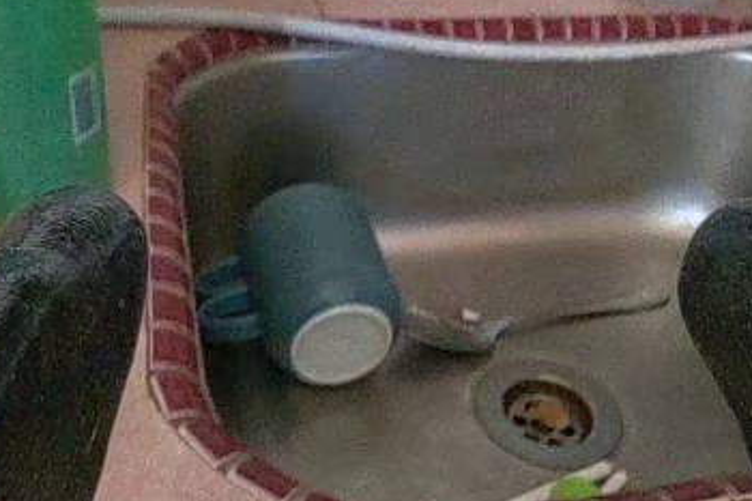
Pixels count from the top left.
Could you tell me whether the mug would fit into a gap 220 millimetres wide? Yes
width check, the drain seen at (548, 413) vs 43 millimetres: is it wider Yes
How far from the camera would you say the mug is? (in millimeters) About 449 millimetres
